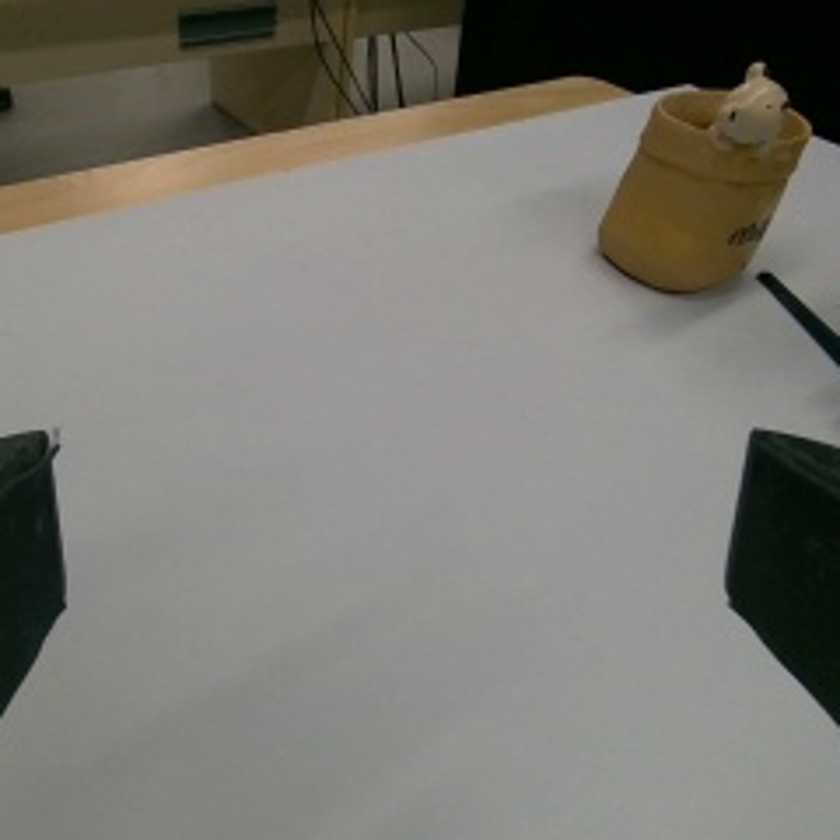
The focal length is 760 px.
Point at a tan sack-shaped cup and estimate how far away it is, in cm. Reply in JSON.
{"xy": [726, 138], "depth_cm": 33.2}
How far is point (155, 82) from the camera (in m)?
2.188
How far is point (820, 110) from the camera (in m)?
0.907
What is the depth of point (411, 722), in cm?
20.7
